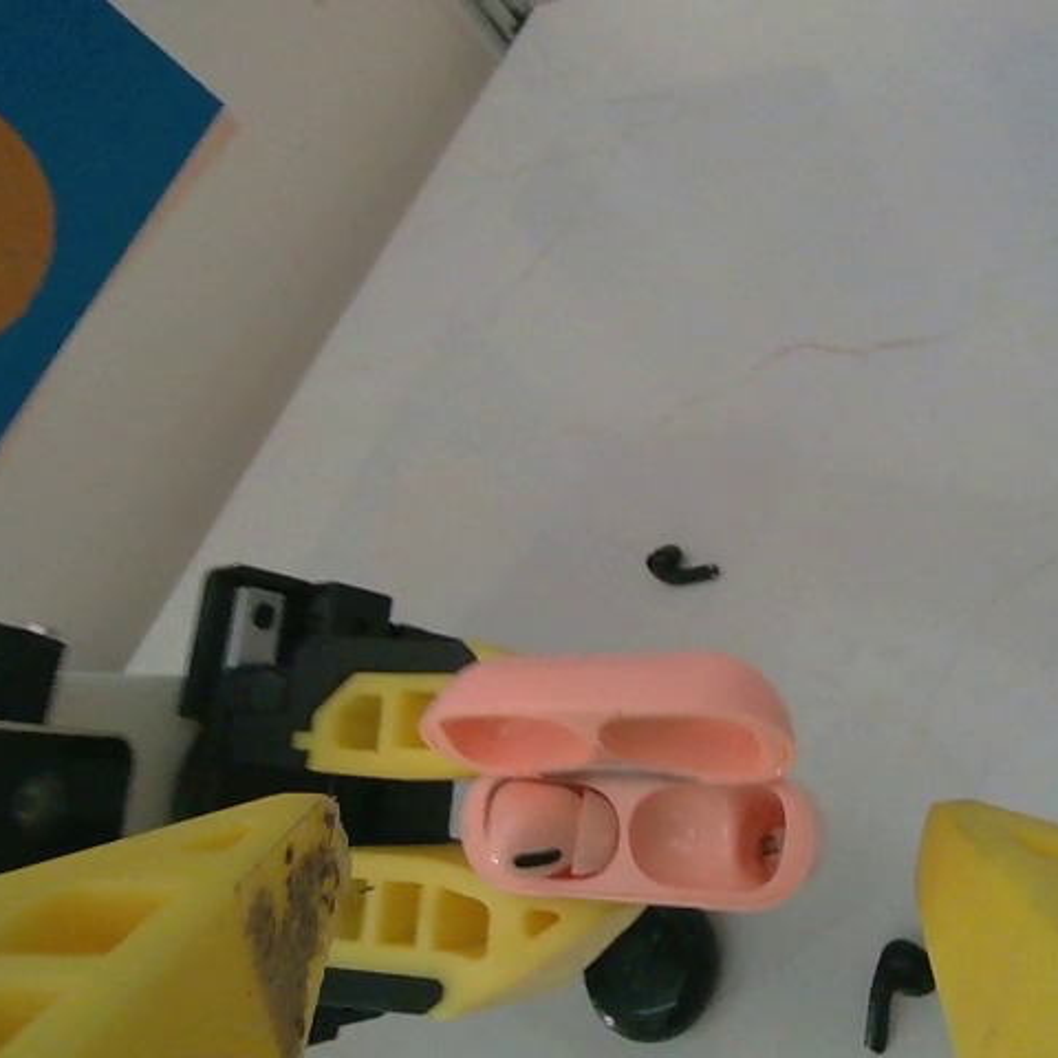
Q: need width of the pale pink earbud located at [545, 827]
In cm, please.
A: 1.4 centimetres
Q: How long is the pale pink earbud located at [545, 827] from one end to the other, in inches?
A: 0.9 inches
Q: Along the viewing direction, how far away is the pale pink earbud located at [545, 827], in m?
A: 0.139 metres
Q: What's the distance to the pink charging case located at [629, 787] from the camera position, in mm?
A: 137 millimetres
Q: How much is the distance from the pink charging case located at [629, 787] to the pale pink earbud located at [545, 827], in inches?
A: 0.6 inches
